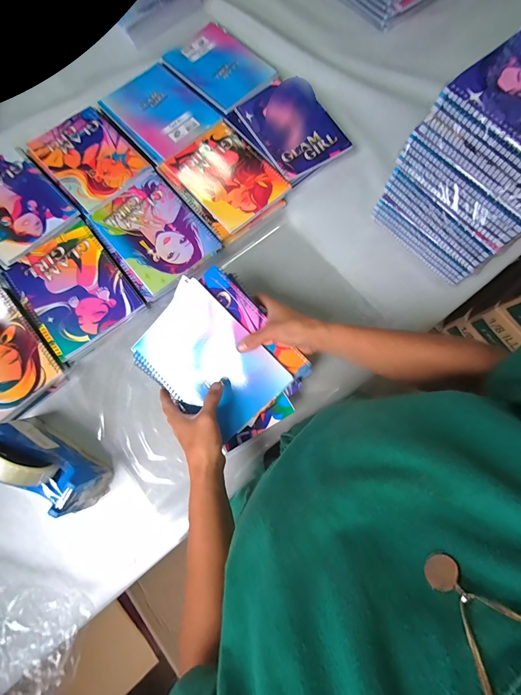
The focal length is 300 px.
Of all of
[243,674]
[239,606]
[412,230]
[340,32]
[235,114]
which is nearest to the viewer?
[243,674]

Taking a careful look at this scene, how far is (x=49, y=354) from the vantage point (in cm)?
46.4

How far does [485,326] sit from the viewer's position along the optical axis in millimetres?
995

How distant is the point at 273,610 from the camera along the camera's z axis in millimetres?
185

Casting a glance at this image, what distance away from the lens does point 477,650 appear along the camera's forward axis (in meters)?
0.128

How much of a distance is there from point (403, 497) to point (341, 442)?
0.075 meters

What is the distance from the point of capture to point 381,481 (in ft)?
0.711

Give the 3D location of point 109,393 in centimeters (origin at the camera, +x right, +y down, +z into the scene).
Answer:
(-25.1, 7.6, 48.9)

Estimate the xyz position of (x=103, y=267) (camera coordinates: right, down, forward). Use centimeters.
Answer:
(-26.8, -13.5, 49.8)

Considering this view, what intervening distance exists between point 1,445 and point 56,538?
18.5 centimetres

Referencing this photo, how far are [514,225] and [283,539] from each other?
1.502ft

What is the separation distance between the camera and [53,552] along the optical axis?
44.2cm

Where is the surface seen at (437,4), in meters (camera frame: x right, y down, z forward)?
(0.426, -0.829, 0.718)

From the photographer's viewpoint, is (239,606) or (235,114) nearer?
(239,606)

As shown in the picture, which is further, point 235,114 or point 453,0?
point 453,0

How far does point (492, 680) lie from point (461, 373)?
0.878 ft

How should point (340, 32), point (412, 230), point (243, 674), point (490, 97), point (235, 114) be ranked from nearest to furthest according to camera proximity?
point (243, 674)
point (490, 97)
point (412, 230)
point (235, 114)
point (340, 32)

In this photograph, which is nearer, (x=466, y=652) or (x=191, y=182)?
(x=466, y=652)

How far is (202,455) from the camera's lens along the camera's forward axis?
35.5 centimetres

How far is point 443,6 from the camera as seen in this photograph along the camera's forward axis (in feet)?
2.387

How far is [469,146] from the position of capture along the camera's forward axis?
0.365 m

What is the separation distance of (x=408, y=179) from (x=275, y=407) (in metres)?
0.408

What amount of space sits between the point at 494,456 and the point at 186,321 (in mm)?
409
